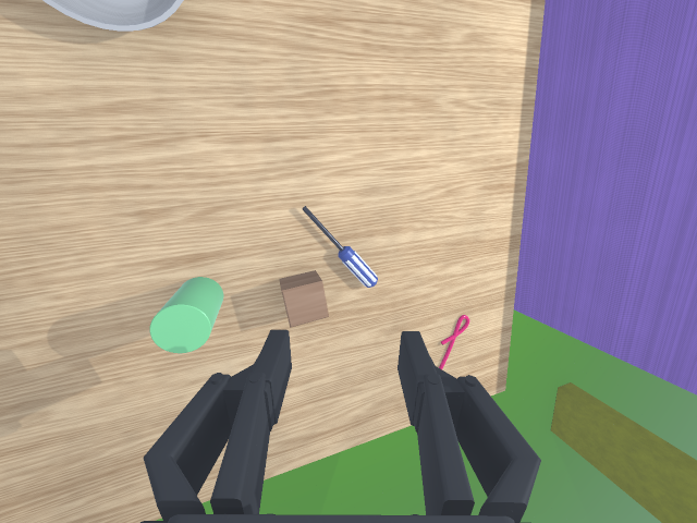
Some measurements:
Query: Estimate the camera's range to the spot at (32, 157). Report lengths in inches. Leave out the unit.
Result: 7.4
Query: The spot at (280, 485) is further than the cylinder near (187, 316) by how much in inches? Leave out the unit.
Result: 46.4
Query: which of the spot at (492, 58) and the cube near (304, 298) does the camera see from farther away
Result: spot at (492, 58)
Query: How much distance separates the camera from the screwdriver near (349, 256) in inches? Leave out the unit.
Result: 10.4
